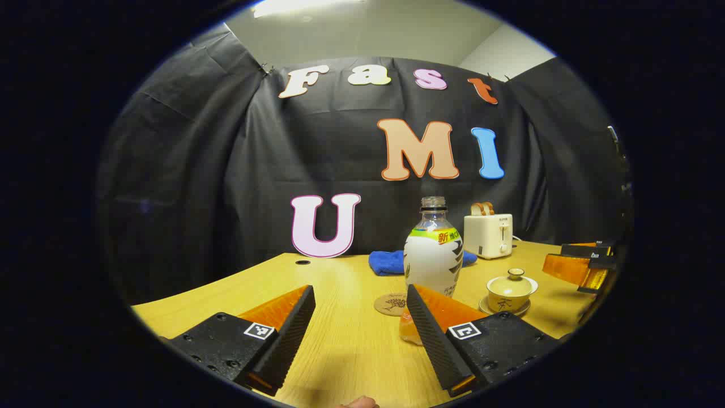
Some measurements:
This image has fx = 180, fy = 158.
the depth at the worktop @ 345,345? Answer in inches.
7.1
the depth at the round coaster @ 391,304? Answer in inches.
11.9
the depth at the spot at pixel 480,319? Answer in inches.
2.6
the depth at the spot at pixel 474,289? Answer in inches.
11.9
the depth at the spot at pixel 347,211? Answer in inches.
29.0
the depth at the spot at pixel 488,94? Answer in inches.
28.1
